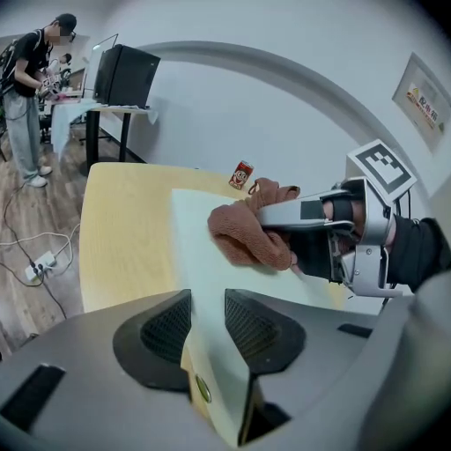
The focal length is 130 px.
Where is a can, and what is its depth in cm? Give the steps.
Pixel: (241, 175)
Edge pixels: (233, 187), (247, 164)
Size in pixels = √((247 − 233)² + (187 − 164)²) = 27 px
True size ≈ 8.8 cm
Depth = focal length × true size ÷ size in pixels = 130 × 8.8 ÷ 27 = 42.4 cm
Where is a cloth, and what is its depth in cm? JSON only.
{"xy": [247, 232], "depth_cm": 13.4}
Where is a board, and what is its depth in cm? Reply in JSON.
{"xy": [194, 239], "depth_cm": 14.6}
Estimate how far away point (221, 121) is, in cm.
93.2
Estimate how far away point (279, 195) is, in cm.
14.9
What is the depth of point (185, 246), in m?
0.139
